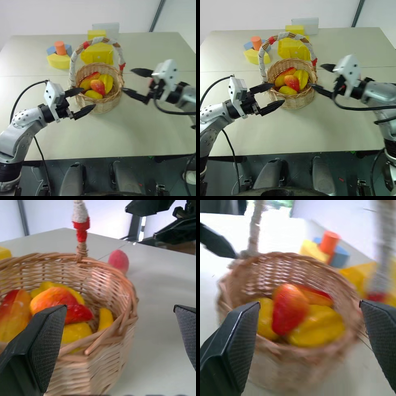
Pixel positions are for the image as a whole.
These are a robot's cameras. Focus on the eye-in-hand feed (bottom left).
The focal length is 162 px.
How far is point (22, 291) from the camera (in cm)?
23.9
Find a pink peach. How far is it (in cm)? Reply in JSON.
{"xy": [118, 260], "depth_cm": 41.7}
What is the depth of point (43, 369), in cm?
6.9
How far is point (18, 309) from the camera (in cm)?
20.9
